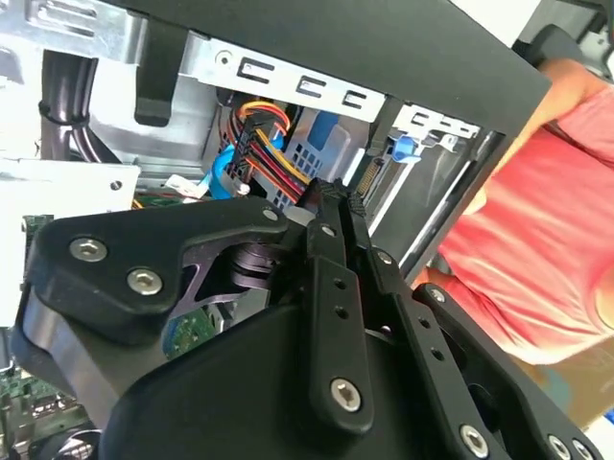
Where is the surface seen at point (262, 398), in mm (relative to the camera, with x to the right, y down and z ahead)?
(-7, 29, 64)

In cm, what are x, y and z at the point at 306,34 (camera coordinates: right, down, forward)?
(0.0, -5.6, 10.9)

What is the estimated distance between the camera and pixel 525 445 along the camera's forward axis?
77mm

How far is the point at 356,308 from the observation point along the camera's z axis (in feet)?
0.281

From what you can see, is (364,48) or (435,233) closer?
(364,48)

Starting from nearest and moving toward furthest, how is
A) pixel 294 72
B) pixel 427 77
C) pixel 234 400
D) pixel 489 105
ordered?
1. pixel 234 400
2. pixel 294 72
3. pixel 427 77
4. pixel 489 105

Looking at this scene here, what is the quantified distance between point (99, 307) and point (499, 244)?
2.541 feet

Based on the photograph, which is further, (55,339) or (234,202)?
(234,202)

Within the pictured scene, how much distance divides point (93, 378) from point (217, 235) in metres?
0.040

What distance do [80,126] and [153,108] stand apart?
42mm

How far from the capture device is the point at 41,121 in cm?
12.0

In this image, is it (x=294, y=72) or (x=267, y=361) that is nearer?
(x=267, y=361)

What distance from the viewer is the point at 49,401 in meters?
0.363

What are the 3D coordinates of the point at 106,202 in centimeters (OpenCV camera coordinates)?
(-5.9, -0.8, 11.3)

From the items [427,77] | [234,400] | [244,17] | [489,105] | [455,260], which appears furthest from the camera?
[455,260]

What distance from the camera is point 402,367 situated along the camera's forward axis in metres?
0.084

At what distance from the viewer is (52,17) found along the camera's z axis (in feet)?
0.245

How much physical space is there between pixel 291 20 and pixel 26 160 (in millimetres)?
78

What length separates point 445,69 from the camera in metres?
0.154

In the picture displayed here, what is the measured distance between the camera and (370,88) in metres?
0.138

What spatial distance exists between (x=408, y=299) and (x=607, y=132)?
71.3 centimetres

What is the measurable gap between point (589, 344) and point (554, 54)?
54.8 centimetres

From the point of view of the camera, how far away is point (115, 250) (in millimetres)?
72
